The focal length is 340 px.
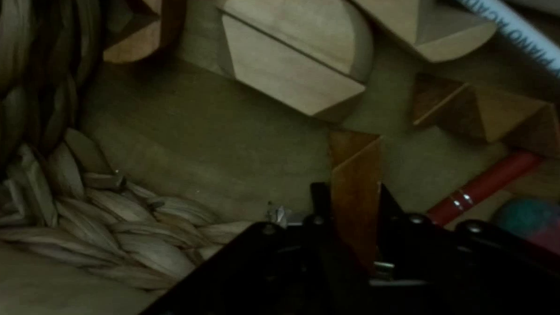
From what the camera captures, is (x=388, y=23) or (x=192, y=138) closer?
(x=388, y=23)

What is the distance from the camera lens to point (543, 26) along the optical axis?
5.31 inches

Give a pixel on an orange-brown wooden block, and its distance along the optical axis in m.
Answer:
(355, 173), 0.145 m

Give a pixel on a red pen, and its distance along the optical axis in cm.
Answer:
[491, 186], 15.3 cm

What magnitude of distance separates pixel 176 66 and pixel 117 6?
0.035 metres

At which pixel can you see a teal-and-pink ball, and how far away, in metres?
(537, 224), 0.144 metres

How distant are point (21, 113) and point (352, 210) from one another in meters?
0.133

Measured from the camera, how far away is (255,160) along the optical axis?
17.3 cm

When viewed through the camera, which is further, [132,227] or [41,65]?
[132,227]

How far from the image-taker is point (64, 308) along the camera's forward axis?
0.114 metres

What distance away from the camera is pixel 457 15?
127mm

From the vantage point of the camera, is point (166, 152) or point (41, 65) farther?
point (166, 152)

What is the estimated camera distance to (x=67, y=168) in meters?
0.159

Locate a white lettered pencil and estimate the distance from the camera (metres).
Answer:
(528,37), 0.122 metres

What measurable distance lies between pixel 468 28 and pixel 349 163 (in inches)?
2.61

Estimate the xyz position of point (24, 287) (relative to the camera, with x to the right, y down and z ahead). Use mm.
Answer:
(-86, 44, 118)

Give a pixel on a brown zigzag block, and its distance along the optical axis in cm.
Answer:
(491, 111), 13.2 cm

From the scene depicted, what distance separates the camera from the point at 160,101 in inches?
6.67

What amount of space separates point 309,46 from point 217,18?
0.049 metres

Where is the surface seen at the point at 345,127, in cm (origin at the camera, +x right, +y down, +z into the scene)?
(3.1, -1.4, 16.1)

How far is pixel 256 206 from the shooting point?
0.590 feet

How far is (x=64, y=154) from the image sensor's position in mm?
158
